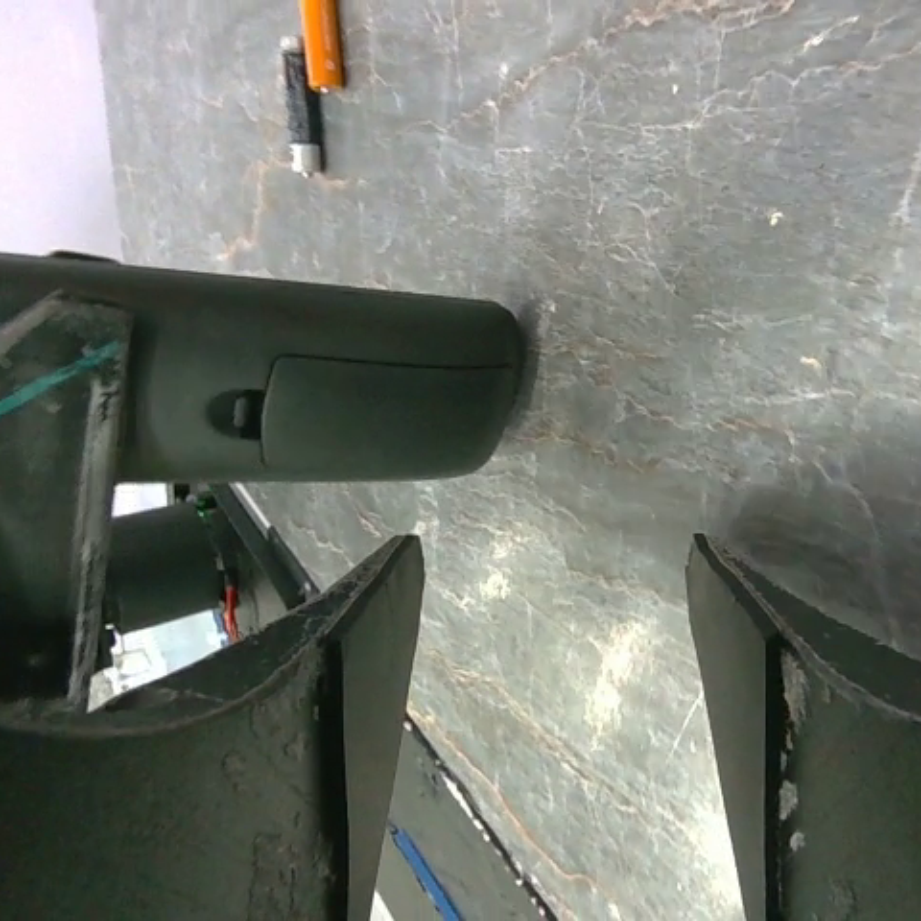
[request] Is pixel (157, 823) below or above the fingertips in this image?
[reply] below
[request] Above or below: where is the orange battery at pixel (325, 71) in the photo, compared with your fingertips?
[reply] above
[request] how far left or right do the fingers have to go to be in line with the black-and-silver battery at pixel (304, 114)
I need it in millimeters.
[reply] 82 mm to the left
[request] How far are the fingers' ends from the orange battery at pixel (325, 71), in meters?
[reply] 0.176 m
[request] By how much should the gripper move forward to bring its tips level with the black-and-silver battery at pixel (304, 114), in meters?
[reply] 0.168 m
